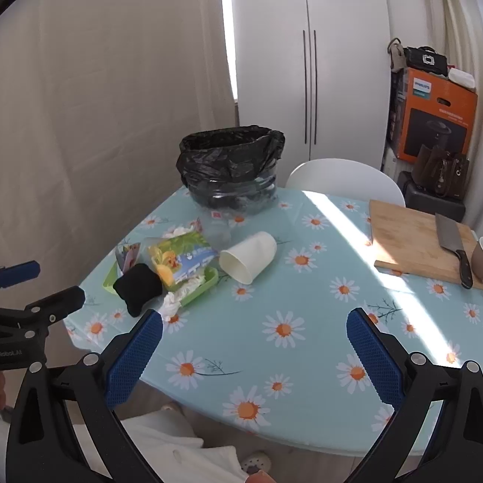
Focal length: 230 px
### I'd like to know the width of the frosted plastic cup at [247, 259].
~6.2 cm.

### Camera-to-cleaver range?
~43.2 cm.

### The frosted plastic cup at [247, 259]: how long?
~10.4 cm.

